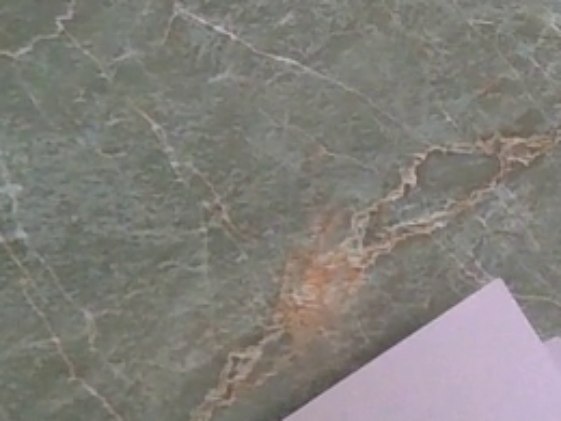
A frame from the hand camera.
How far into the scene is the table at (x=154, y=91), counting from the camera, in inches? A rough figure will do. 5
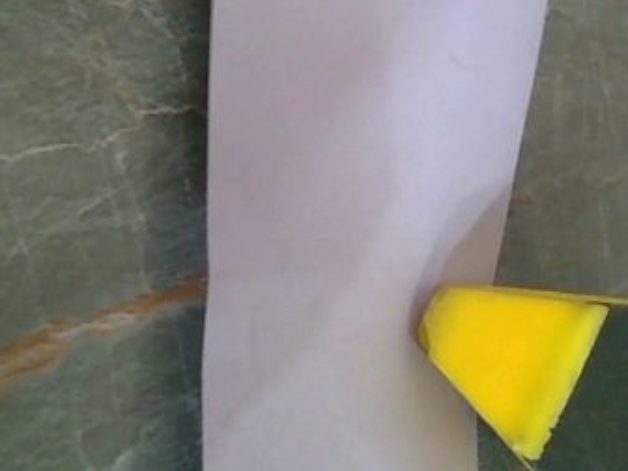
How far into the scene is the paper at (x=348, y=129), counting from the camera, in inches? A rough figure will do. 6
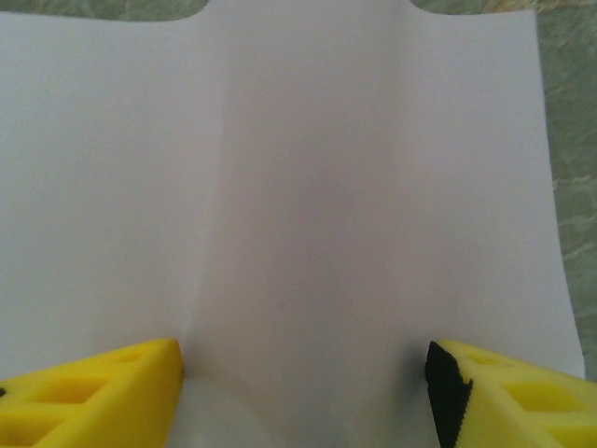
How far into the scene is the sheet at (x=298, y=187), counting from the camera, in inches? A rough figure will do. 4
